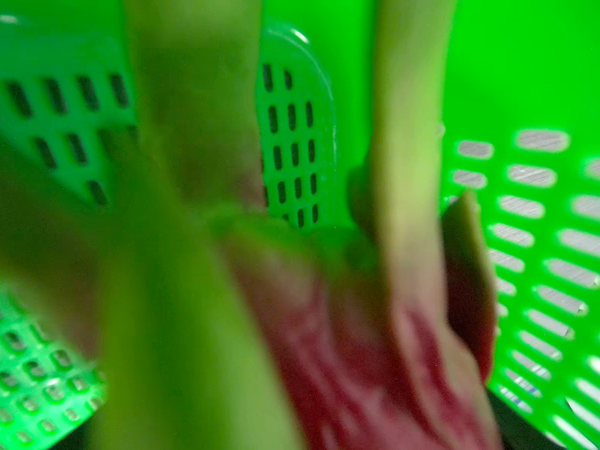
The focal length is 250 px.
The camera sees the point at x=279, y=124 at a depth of 8.1 cm.
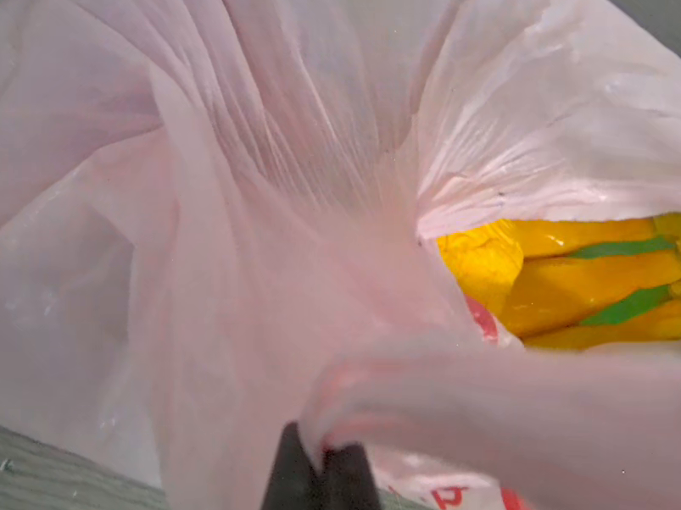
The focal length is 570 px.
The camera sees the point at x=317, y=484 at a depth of 8.4 cm.
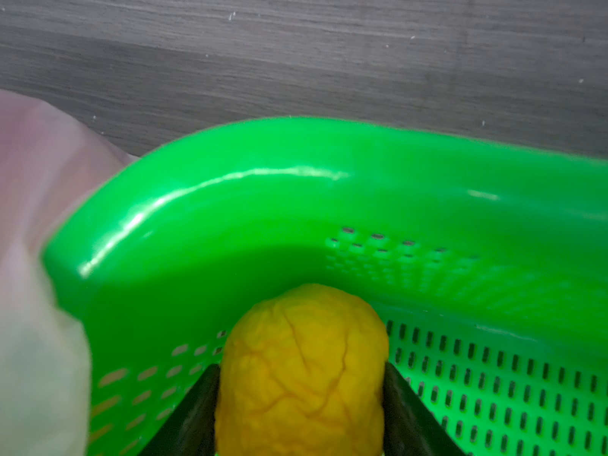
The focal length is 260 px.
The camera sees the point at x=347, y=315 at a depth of 8.9 cm.
